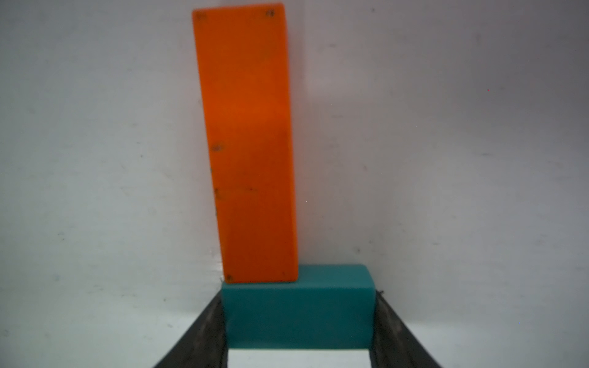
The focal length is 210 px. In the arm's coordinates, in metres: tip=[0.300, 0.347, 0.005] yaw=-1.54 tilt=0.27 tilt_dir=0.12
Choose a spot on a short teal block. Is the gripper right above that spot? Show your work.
Short teal block: pixel (298, 315)
Going straight down, the gripper lands at: (294, 301)
Offset right in the image ≈ 0.001 m
Offset up in the image ≈ 0.008 m (measured in the arm's xy plane; from this camera angle, the point appears below the landing spot)
Image right, in the arm's axes = (cos(yaw), sin(yaw)) = (cos(-1.54), sin(-1.54)) = (0.031, -1.000)
Image up, in the arm's axes = (-sin(yaw), cos(yaw)) = (1.000, 0.031)
Move = offset right × image right + offset up × image up = 0.001 × (0.031, -1.000) + 0.008 × (1.000, 0.031) = (0.008, -0.001) m
Goal = tip + move = (0.300, 0.347) + (0.008, -0.001) = (0.308, 0.346) m
Length of the move = √(0.008² + (-0.001)²) = 0.008 m
Lined up (within 0.02 m)? 0.008 < 0.02, so yes
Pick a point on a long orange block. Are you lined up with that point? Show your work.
Long orange block: pixel (249, 143)
Going straight down, the gripper lands at: (294, 301)
Offset right in the image ≈ -0.015 m
Offset up in the image ≈ 0.067 m
Image right, in the arm's axes = (cos(yaw), sin(yaw)) = (cos(-1.54), sin(-1.54)) = (0.031, -1.000)
Image up, in the arm's axes = (-sin(yaw), cos(yaw)) = (1.000, 0.031)
Move = offset right × image right + offset up × image up = -0.015 × (0.031, -1.000) + 0.067 × (1.000, 0.031) = (0.067, 0.017) m
Goal = tip + move = (0.300, 0.347) + (0.067, 0.017) = (0.367, 0.364) m
Length of the move = √(0.067² + 0.017²) = 0.069 m
Lined up (within 0.02 m)? 0.069 ≥ 0.02, so no
